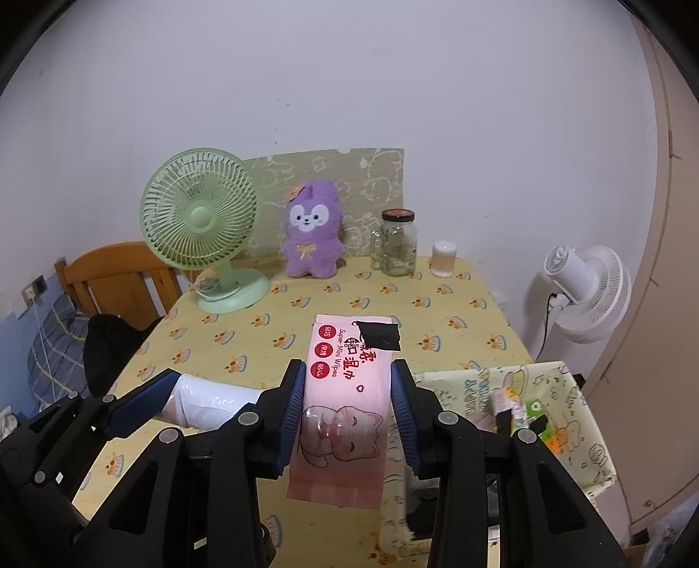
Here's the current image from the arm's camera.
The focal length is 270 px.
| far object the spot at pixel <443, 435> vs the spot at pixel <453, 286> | the spot at pixel <453, 286> |
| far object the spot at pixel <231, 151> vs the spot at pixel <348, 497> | the spot at pixel <231, 151> |
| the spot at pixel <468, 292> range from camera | 0.519 m |
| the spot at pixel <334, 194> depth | 0.577 m |
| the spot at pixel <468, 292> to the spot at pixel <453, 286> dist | 0.039 m |
